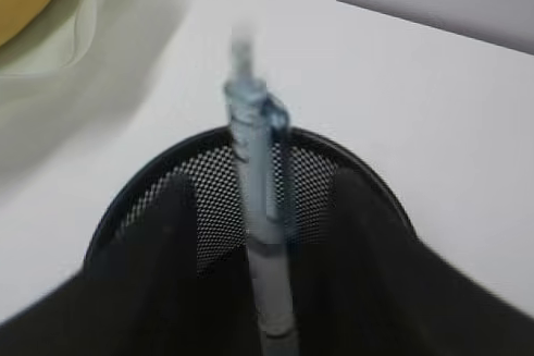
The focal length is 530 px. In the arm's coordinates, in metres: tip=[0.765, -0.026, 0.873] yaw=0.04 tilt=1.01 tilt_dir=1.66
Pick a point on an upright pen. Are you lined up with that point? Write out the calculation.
Upright pen: at (267, 231)
Where the gripper would land if lowered straight down: (266, 228)
Error right in the picture ≈ 0.000 m
Error up in the picture ≈ 0.000 m
Picture right, in the arm's axes = (cos(yaw), sin(yaw)) = (cos(0.04), sin(0.04)) = (0.999, 0.040)
Picture up, in the arm's axes = (-sin(yaw), cos(yaw)) = (-0.040, 0.999)
Move = error right * picture right + error up * picture up = 0.000 * (0.999, 0.040) + 0.000 * (-0.040, 0.999) = (0.000, 0.000) m
Goal = tip + move = (0.765, -0.026) + (0.000, 0.000) = (0.765, -0.026) m
Distance to move = sqrt(0.000^2 + 0.000^2) = 0.000 m
Lined up (within 0.02 m)? 0.000 < 0.02, so yes
